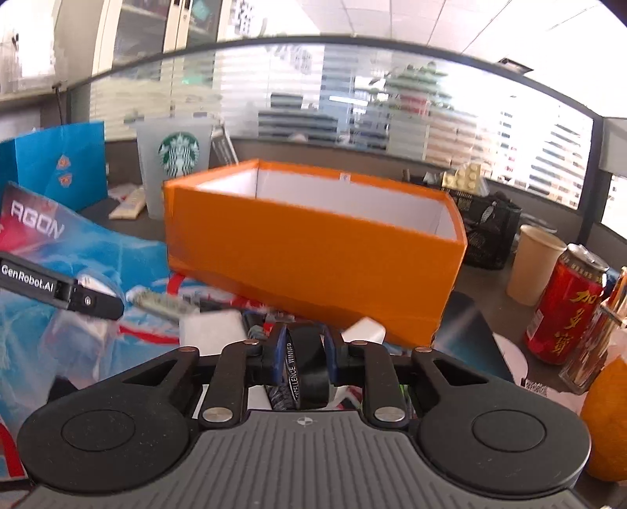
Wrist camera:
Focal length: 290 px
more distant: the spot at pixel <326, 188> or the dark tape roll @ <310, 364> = the spot at pixel <326, 188>
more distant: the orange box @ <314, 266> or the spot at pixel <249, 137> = the spot at pixel <249, 137>
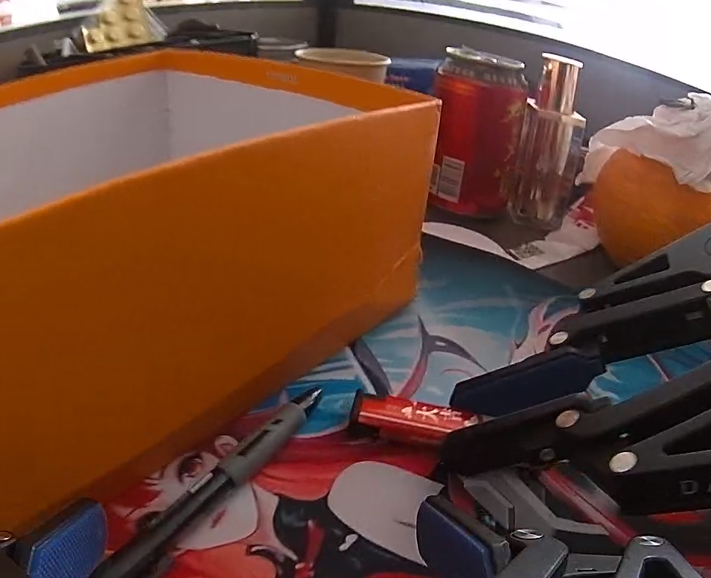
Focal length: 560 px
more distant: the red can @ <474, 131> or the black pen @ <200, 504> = the red can
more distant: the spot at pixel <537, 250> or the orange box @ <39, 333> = the spot at pixel <537, 250>
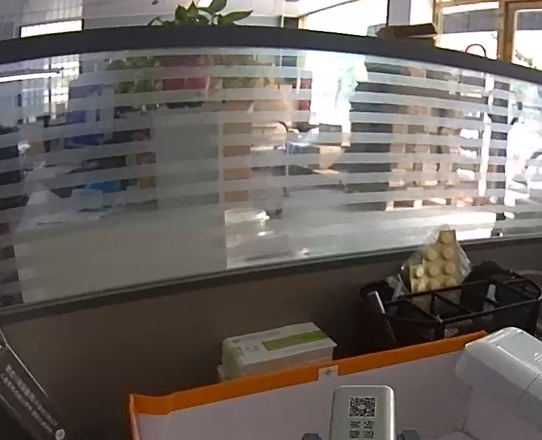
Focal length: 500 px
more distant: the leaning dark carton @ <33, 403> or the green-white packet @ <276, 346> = the green-white packet
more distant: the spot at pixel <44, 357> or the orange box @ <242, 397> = the spot at pixel <44, 357>
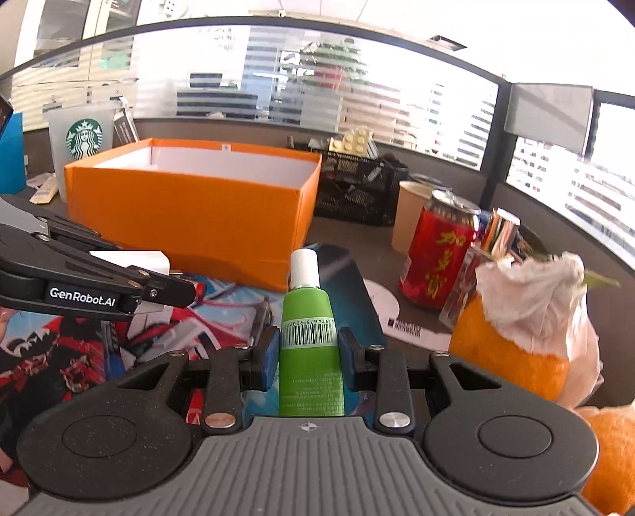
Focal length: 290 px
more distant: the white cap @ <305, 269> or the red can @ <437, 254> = the red can
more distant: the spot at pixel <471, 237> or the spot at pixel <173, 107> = the spot at pixel <173, 107>
